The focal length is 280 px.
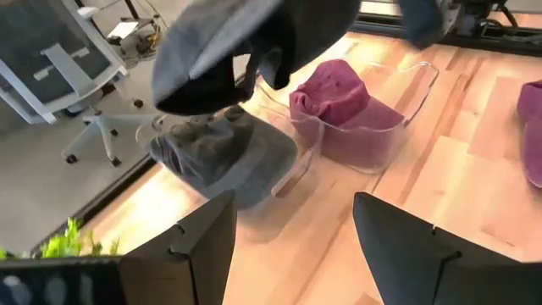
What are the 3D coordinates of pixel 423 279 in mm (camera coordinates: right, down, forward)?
(37, 30, 66)

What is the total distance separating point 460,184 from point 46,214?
2128mm

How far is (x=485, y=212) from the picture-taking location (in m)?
0.345

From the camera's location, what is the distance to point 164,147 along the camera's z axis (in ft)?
1.260

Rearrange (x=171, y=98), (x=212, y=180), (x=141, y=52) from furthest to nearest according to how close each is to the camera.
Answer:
(x=141, y=52), (x=212, y=180), (x=171, y=98)

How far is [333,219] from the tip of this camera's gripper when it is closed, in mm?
287

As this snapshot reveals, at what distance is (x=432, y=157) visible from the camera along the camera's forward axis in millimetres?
413

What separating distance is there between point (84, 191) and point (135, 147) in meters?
0.413

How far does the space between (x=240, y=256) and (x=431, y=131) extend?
0.358 metres

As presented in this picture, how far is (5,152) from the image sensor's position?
2192 mm

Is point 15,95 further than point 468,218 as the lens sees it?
Yes

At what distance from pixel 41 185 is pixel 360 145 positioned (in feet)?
7.358

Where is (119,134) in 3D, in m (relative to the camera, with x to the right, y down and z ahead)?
(-1.143, -0.154, 2.029)

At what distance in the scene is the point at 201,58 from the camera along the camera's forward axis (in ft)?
0.732

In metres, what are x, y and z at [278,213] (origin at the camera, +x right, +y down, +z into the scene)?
(0.007, 0.085, 0.400)

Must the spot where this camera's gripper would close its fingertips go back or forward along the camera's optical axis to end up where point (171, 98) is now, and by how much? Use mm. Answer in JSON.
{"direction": "forward", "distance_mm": 154}

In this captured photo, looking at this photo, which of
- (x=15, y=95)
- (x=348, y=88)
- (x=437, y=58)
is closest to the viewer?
(x=348, y=88)

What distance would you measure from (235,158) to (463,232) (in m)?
0.306

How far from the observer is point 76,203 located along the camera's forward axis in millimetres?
1680

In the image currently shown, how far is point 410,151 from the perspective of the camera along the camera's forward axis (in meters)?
0.428

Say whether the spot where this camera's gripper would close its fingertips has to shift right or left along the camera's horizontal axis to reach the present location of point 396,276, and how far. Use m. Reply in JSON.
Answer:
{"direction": "right", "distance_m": 0.025}

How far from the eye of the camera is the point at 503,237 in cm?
32.2

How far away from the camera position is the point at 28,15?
4.337ft

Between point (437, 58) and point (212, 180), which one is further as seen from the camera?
point (437, 58)

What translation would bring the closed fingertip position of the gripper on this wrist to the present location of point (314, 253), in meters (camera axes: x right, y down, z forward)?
(0.043, 0.108, 0.243)

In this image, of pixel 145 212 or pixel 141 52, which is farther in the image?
pixel 141 52

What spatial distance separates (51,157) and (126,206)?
212.3 cm
